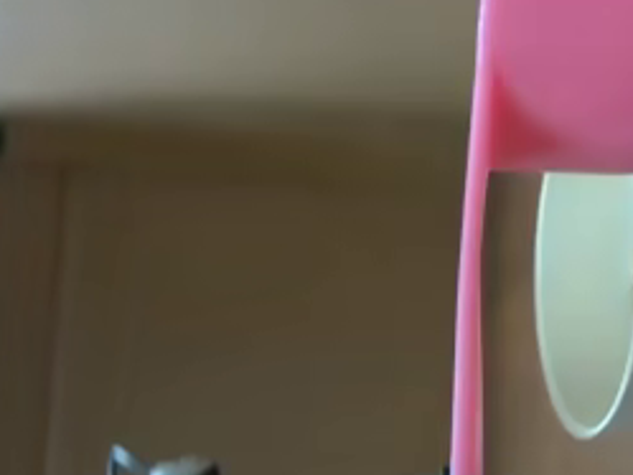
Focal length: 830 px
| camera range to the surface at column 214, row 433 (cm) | 118.0 |
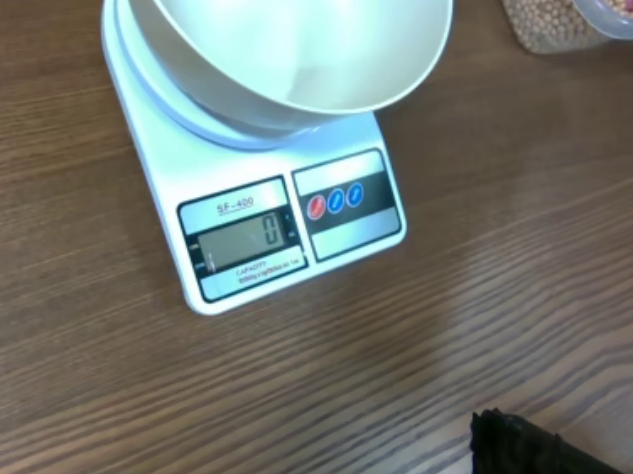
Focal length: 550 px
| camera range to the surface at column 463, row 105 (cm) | 42.7 |
